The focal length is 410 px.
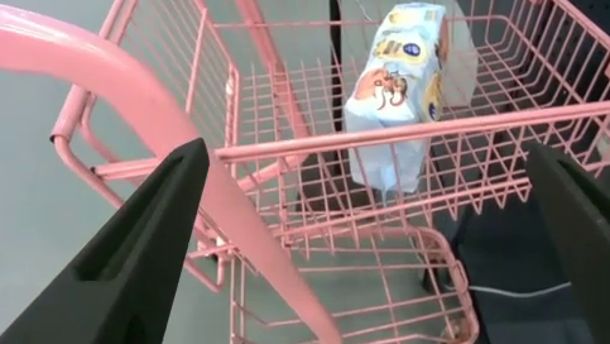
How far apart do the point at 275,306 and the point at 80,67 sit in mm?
782

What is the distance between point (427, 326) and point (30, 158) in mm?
1246

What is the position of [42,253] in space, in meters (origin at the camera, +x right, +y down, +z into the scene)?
(-0.674, 0.210, 1.125)

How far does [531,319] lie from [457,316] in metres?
0.142

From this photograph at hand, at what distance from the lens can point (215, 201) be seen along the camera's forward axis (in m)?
0.289

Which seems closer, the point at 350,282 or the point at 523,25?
the point at 523,25

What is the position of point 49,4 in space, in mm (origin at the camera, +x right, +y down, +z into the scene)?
(-1151, -759, 1979)

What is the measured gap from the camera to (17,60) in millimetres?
199

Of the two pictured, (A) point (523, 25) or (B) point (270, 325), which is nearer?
(A) point (523, 25)

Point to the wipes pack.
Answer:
(406,79)

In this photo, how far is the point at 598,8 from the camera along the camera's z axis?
0.547m

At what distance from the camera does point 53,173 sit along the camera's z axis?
50.99 inches

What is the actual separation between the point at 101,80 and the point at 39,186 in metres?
1.248

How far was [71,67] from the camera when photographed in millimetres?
204

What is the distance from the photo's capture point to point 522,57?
55.5 cm

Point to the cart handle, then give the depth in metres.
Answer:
(86, 60), 0.202 metres

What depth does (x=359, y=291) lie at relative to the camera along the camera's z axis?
925 mm

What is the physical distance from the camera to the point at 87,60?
0.203 m

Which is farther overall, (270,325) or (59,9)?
(59,9)
